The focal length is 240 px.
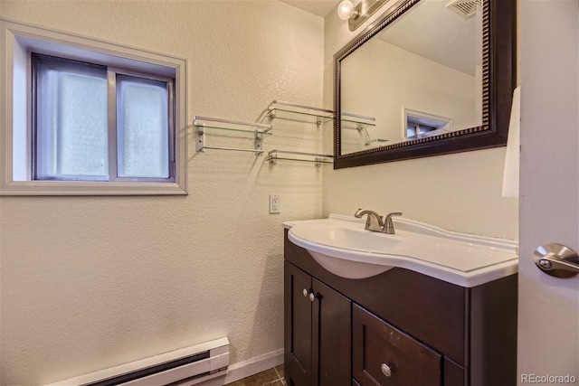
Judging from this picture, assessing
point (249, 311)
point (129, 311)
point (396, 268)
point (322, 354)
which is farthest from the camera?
point (249, 311)

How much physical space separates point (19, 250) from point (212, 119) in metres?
0.94

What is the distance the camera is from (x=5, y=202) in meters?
0.92

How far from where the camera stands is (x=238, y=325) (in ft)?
4.35

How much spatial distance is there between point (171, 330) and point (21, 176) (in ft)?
3.07

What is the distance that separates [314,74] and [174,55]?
2.63 ft

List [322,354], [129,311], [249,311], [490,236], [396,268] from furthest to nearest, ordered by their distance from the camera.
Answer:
[249,311] → [129,311] → [322,354] → [490,236] → [396,268]

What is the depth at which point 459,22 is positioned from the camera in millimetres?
846

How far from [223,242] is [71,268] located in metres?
0.64

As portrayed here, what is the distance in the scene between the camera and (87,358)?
105 cm

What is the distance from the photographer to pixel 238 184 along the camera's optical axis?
1.31 meters

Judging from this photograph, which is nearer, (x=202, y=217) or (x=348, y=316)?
(x=348, y=316)

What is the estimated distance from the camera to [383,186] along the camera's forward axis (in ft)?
3.72

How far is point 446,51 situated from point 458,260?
786 millimetres

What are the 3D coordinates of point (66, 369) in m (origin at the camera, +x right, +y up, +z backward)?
(-0.95, -0.76, -1.02)

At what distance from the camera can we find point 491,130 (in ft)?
2.44

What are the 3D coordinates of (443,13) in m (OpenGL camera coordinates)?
(0.58, 0.68, -0.90)

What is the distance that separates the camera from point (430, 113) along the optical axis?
94cm

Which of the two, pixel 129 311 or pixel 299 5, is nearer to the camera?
pixel 129 311

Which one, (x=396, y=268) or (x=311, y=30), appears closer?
(x=396, y=268)

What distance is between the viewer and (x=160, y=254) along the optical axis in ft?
3.81

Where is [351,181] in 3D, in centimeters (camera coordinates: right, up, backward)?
(34, 7, -132)

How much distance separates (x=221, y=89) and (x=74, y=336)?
4.32 ft
